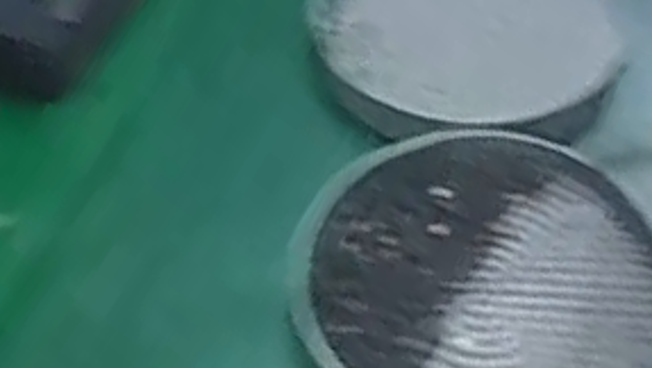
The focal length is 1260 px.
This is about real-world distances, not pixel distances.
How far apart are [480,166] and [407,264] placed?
0.146 feet

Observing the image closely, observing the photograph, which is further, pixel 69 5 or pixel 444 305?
pixel 69 5

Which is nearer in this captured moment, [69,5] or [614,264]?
[614,264]

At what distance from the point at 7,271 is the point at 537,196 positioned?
17.4cm

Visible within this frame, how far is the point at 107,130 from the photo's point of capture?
1.497 ft

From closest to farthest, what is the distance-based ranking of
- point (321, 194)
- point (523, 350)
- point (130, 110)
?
point (523, 350)
point (321, 194)
point (130, 110)

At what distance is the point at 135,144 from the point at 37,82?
4.6cm

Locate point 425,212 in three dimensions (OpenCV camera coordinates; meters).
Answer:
(0.033, 0.009, 0.411)

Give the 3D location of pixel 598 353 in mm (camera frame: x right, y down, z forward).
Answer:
(81, 51, 375)

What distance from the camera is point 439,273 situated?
0.398 meters

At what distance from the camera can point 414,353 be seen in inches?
14.89

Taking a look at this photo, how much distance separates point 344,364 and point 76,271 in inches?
3.92

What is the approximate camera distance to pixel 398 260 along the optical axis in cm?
40.1

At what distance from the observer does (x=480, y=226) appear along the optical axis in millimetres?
408

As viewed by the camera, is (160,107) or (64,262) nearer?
(64,262)

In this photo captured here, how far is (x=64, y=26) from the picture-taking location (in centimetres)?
47.0

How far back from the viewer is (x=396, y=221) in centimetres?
41.0

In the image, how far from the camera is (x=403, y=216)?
41.1 cm

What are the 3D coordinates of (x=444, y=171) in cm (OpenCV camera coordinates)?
(3.9, -0.4, 41.8)

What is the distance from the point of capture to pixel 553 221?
40.7 centimetres

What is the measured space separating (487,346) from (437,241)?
41mm

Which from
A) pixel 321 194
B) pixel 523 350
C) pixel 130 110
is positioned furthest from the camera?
pixel 130 110

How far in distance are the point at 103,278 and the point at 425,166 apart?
111 millimetres
